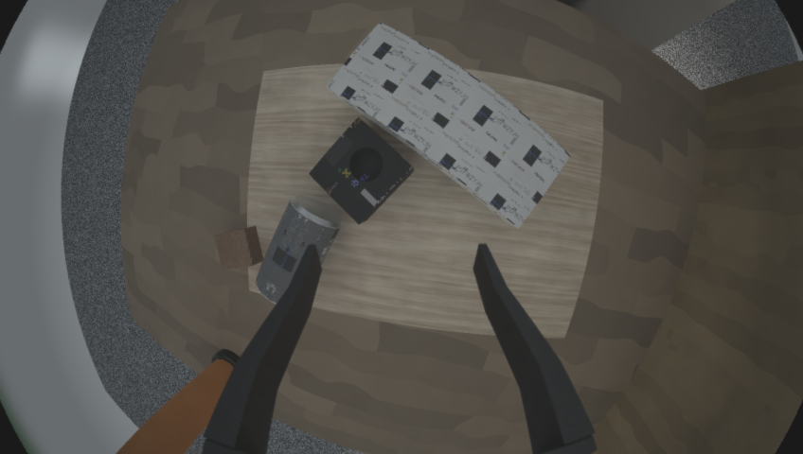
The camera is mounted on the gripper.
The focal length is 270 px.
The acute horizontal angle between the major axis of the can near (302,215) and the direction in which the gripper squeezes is 58°.
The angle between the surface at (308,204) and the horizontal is 90°.
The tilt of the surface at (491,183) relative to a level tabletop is 0°.
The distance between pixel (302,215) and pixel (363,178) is 3.1 in.
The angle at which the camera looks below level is 79°.
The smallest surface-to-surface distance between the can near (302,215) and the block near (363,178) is 0.5 in.
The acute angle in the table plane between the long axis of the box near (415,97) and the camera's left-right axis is 37°.
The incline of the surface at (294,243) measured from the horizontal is 8°.
